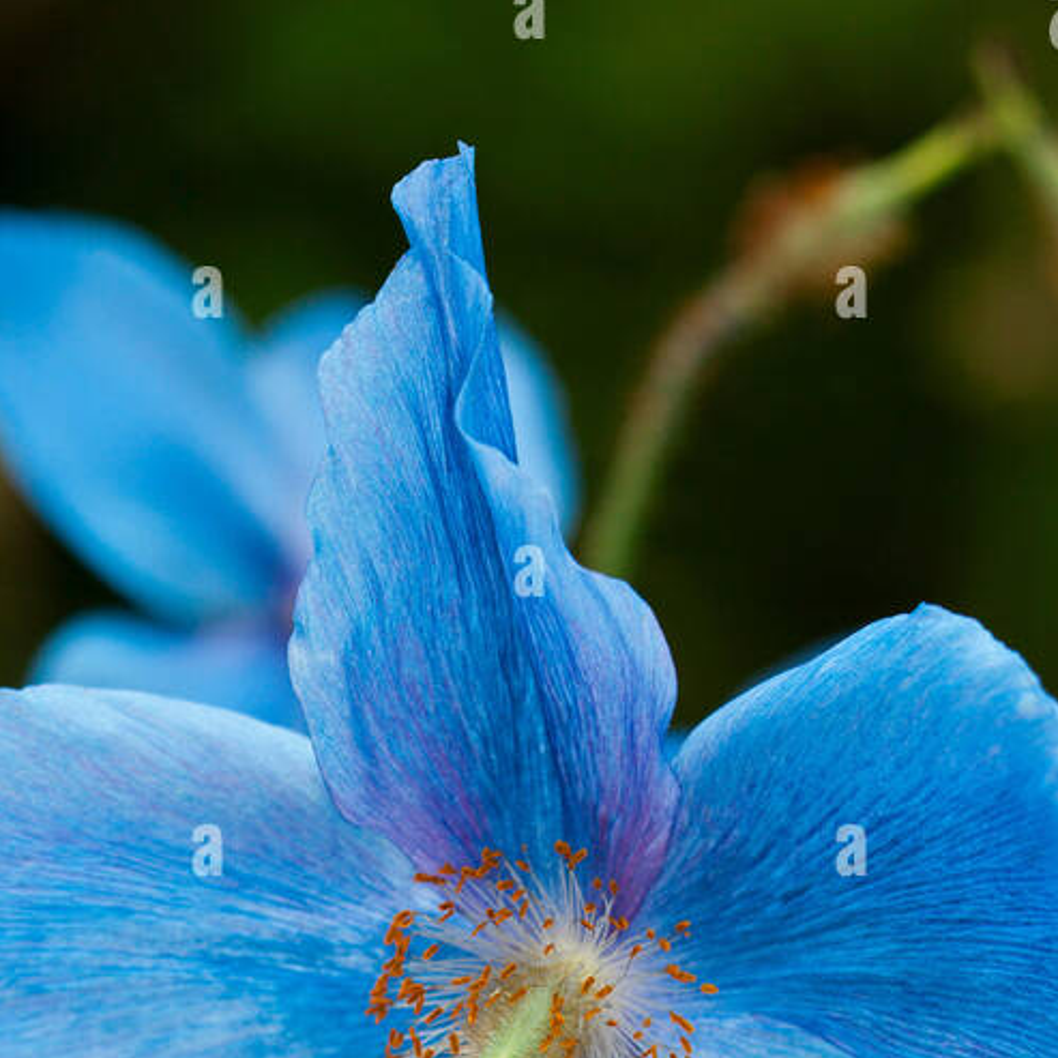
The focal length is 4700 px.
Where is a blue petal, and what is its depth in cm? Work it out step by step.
Location: (449, 591)
Endpoints: (400, 185), (537, 859)
Size in the image = sqrt((537 - 400)**2 + (859 - 185)**2) = 688 px
Real size ~ 4.1 cm
Depth = focal length * real size / size in the image = 4700 * 4.1 / 688 = 28.0 cm
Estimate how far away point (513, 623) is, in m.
0.285
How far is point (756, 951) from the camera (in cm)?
29.3
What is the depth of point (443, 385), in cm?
27.8
